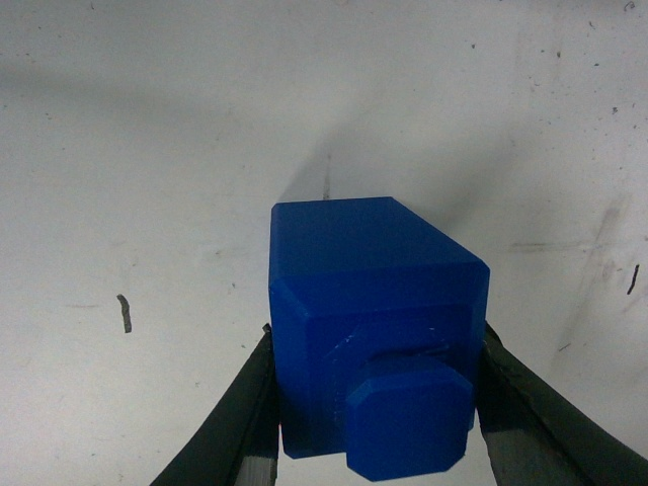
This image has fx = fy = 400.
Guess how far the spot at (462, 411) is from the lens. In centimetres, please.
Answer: 7.2 centimetres
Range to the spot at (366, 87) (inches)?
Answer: 5.4 inches
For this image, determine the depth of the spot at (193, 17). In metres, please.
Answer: 0.122 metres
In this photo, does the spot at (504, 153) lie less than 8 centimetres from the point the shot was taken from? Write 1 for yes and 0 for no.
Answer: 0
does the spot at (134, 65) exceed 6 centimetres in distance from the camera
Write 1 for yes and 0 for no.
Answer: 1
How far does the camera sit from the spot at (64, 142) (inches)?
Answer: 5.0 inches
